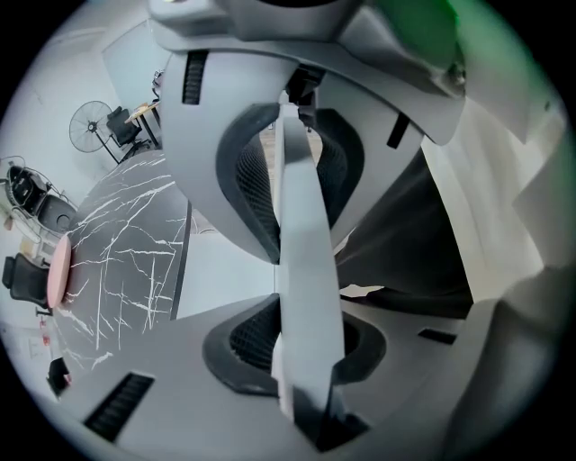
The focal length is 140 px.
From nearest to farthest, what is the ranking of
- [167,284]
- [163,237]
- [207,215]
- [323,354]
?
[323,354], [207,215], [167,284], [163,237]

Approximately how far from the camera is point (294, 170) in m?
0.066

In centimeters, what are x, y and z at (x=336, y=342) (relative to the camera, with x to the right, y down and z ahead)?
(1.5, 3.7, 3.5)

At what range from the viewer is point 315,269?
0.048 meters

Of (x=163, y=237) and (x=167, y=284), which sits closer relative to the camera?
(x=167, y=284)

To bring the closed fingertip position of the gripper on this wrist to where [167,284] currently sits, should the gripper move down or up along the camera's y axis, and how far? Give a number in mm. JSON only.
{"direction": "down", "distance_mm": 27}

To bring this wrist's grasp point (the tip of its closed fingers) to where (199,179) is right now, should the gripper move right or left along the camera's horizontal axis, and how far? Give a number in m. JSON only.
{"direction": "left", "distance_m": 0.053}

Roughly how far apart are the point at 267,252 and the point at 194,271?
964 mm

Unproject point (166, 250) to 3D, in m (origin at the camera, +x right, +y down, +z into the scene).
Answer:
(-0.196, 0.034, 0.173)

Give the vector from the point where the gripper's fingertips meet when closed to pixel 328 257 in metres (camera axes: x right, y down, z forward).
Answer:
(0.007, -0.043, -0.060)

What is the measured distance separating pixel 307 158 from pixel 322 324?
0.079 m

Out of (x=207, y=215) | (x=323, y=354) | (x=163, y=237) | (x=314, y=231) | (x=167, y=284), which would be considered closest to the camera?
(x=323, y=354)

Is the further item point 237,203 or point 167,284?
point 167,284

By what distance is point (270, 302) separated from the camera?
0.078 metres

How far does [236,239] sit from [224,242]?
914 millimetres

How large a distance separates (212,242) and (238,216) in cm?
96.8

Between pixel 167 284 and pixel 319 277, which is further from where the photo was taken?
pixel 167 284

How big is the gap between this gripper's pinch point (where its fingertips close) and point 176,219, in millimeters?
236

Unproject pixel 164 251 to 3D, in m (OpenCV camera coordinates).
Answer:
(-0.201, 0.035, 0.172)

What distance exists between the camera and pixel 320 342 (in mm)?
36

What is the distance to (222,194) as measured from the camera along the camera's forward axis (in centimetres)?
6.7

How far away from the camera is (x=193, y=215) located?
3.269 feet

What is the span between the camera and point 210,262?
2.710ft

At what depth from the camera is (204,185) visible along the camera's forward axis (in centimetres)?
6.2

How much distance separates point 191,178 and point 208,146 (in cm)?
1.9

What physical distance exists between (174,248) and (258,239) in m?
0.184

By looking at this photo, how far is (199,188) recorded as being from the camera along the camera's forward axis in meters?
0.062
